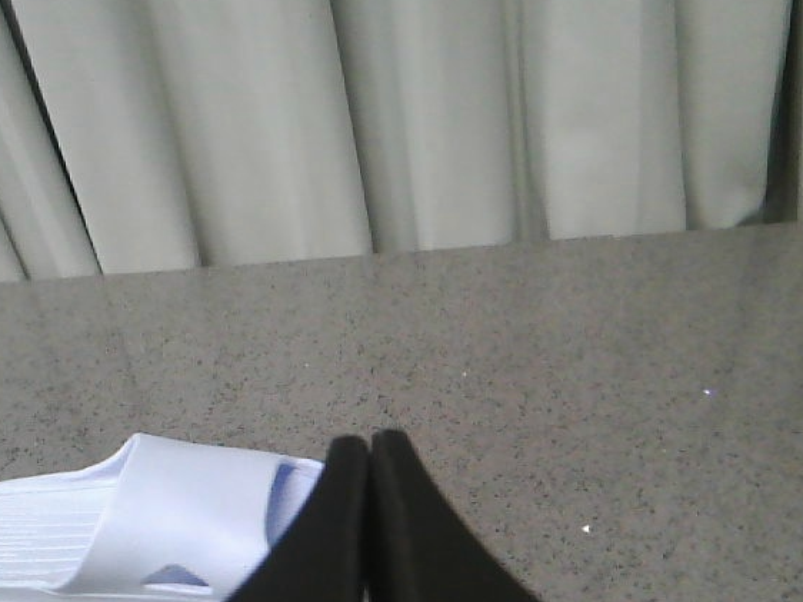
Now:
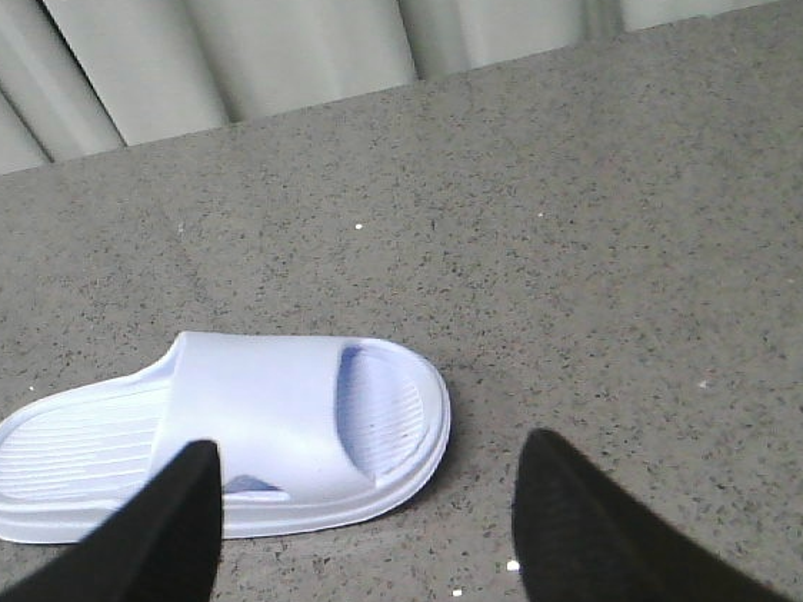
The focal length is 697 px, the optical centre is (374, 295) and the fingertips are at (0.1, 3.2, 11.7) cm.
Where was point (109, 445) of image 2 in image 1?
[47, 534]
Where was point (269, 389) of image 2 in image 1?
[209, 490]
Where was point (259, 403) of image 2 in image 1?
[198, 501]
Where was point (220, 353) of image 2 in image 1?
[168, 457]
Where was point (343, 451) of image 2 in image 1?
[270, 551]
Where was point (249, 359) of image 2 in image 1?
[194, 462]
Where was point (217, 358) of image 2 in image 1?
[165, 461]
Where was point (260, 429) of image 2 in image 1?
[196, 524]
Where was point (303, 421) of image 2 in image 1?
[235, 522]
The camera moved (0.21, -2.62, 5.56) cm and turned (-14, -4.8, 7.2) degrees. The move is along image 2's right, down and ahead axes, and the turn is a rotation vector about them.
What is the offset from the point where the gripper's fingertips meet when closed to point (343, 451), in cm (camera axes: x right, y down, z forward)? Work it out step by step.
Match in image 1: (270, 551)
Lens distortion: small
Without the rotation = (270, 551) rotated by (14, 4.8, -7.2) degrees = (354, 376)
Disparity in y = 376 − 451 = -75 px
Pixels from centre = 376 − 295 = 81 px
Depth = (focal length × move down − pixels from centre × move ahead) ÷ disparity = (697 × (-2.62) − 81 × 5.56) ÷ (-75) = (-1826.14 − 450.36) ÷ (-75) = -2276.5 ÷ (-75) = 30.4 cm
Right of the camera = (x − centre x) × depth ÷ focal length = (343 − 374) × 30.4 ÷ 697 = -1.4 cm
Down from the camera = (y − centre y) × depth ÷ focal length = (451 − 295) × 30.4 ÷ 697 = 6.8 cm
Offset = (right, down, depth) − fingertips = (-1.4, 6.8, 30.4) − (0.1, 3.2, 11.7) = (-1.5, 3.6, 18.7) cm
Would closing now pinch that exact spot? no
